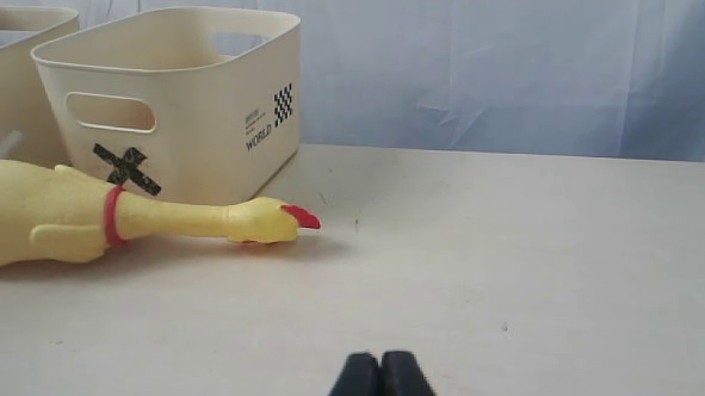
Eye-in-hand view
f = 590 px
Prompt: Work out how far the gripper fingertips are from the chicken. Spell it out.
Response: Forty-one centimetres.

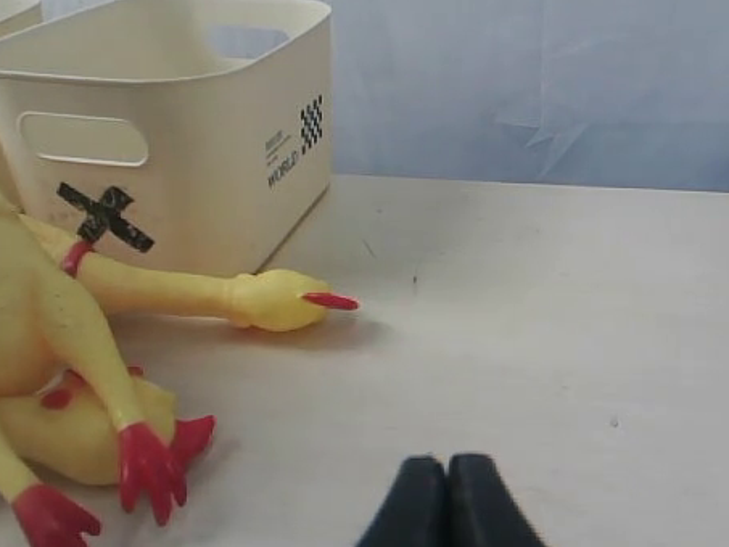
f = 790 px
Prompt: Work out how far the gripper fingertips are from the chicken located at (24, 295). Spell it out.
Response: Thirty centimetres.

